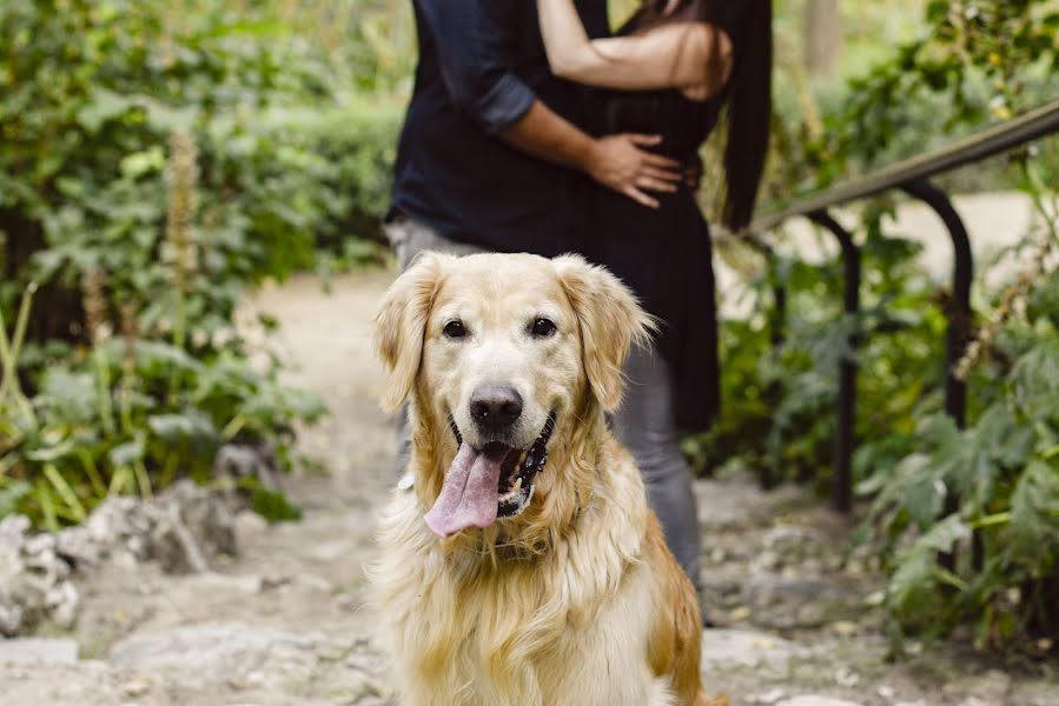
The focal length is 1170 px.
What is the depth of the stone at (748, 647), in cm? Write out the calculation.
Edge pixels: (702, 653), (806, 654)
True span ≈ 28.7 cm
Span in pixels = √((806 - 702)² + (654 - 653)²) = 104 px
Distance = focal length · true span / span in pixels = 1170 · 28.7 / 104 = 322.9 cm
